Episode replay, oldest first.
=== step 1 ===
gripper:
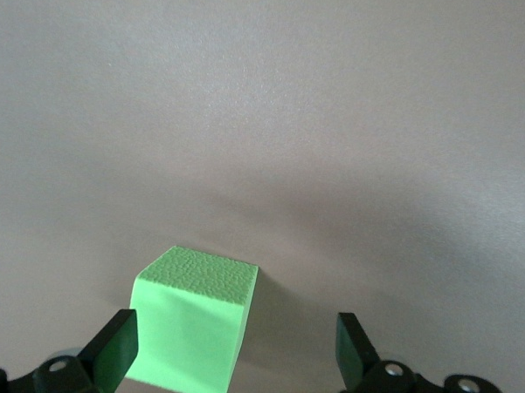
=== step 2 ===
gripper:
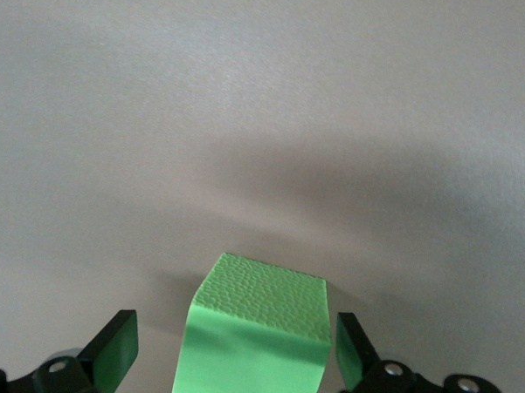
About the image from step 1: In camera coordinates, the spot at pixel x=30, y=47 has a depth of 22 centimeters.
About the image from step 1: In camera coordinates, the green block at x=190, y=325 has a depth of 17 centimeters.
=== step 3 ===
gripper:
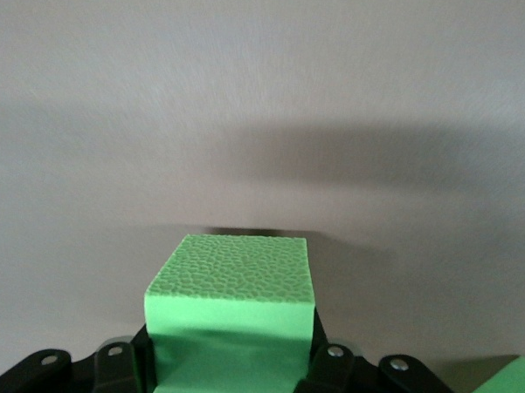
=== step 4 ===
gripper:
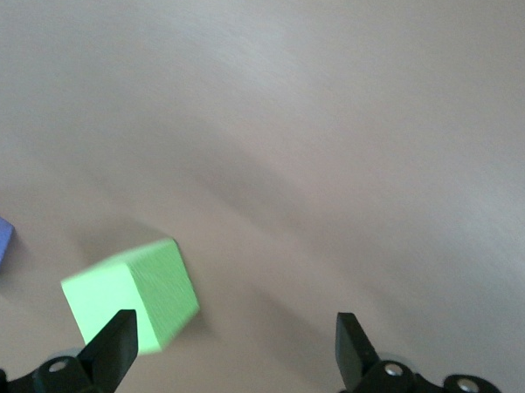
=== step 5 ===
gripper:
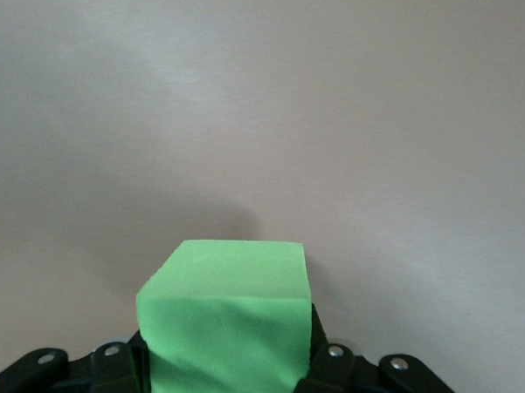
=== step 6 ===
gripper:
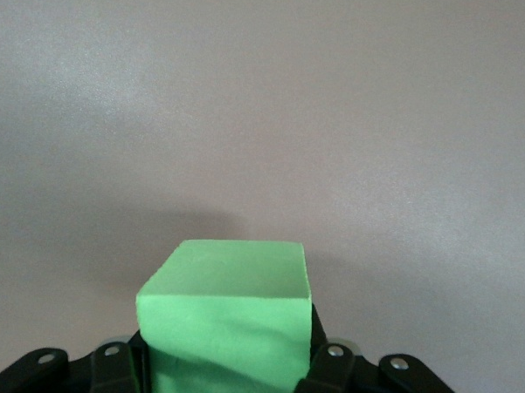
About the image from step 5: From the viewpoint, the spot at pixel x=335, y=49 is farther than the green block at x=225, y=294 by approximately 9 centimeters.
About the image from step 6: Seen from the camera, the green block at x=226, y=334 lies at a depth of 12 centimeters.
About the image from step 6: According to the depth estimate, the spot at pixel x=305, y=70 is 23 centimeters from the camera.
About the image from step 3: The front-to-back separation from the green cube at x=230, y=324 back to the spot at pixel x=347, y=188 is 7 centimeters.
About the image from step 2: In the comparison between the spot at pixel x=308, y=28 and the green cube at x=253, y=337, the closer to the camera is the green cube at x=253, y=337.
